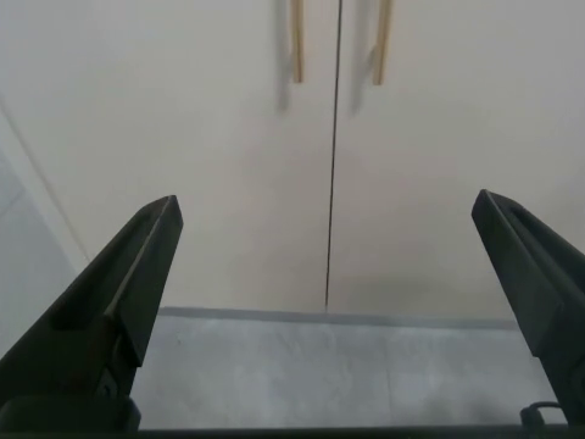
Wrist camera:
How far off is the surface at x=266, y=117 from whoever took this picture, in centimeters? Answer in a sentence.
The surface at x=266, y=117 is at a depth of 46.3 centimeters.
i need the depth for the surface at x=462, y=276
(Unit: centimeters) Answer in a sentence.
Measured from the camera, the surface at x=462, y=276 is 63.4 centimeters away.
Can you tell how far the surface at x=262, y=28 is from the camera, in centimeters? Answer in a sentence.
Relative to the camera, the surface at x=262, y=28 sits at a depth of 39.6 centimeters.
Find the depth of the surface at x=149, y=176. (Unit: centimeters) Answer in a sentence.
The surface at x=149, y=176 has a depth from the camera of 53.2 centimeters.
From where this photo was taken, how far away is the surface at x=377, y=59, in centimeters? Answer in a sentence.
Seen from the camera, the surface at x=377, y=59 lies at a depth of 39.2 centimeters.
